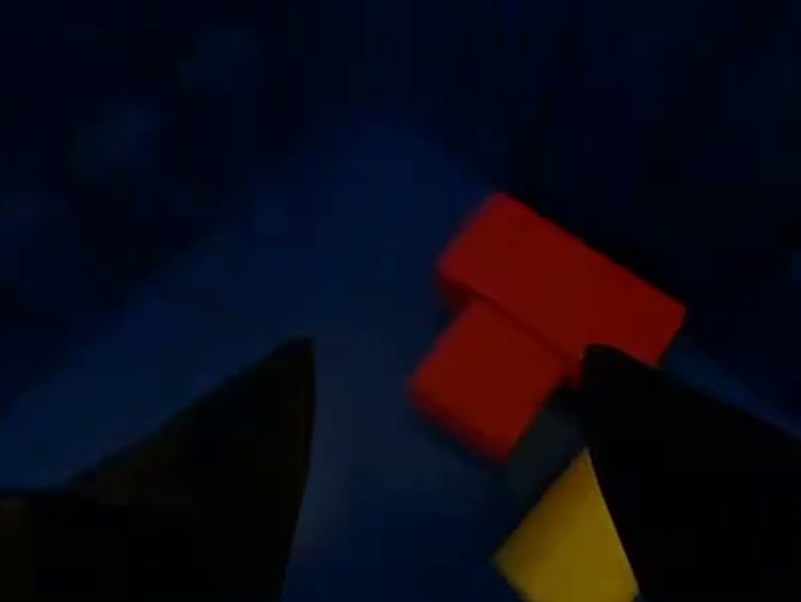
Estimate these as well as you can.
- tool-frame move to the yellow block @ (x=563, y=563) (m; use signs: + is right and down and forward): [+0.030, +0.062, +0.017]
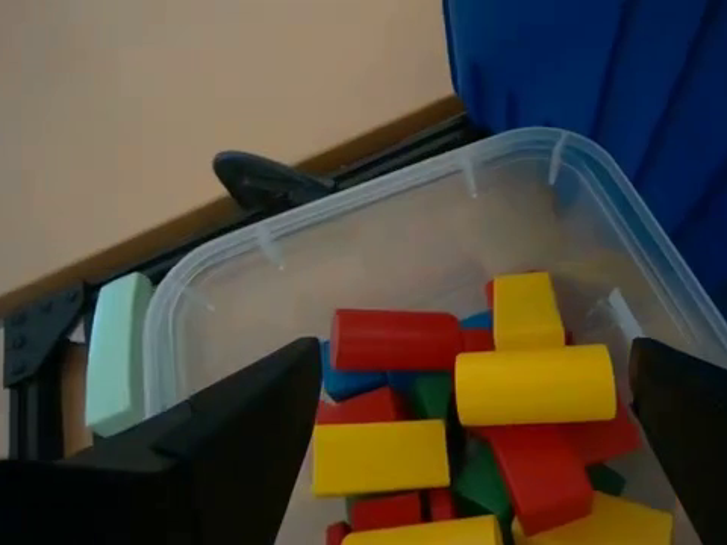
- tool-frame move to the red plastic block @ (x=388, y=512) (m; count right and down and forward as positive): [-0.031, +0.108, +0.063]
